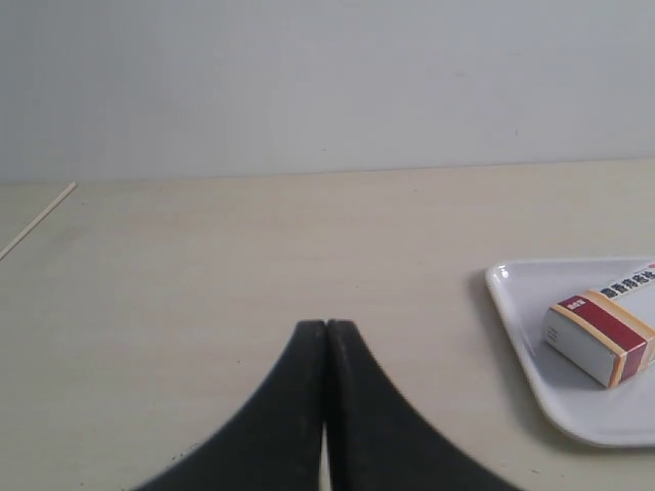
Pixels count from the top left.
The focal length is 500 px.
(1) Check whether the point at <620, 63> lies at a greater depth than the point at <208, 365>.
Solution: Yep.
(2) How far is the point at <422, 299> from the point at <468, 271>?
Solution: The distance is about 2.5 inches.
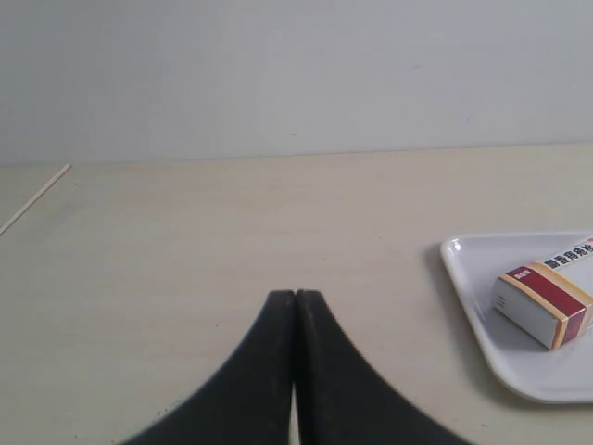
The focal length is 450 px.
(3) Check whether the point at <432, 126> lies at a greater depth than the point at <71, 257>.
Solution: Yep.
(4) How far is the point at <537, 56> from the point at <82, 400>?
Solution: The distance is about 25.4 inches.
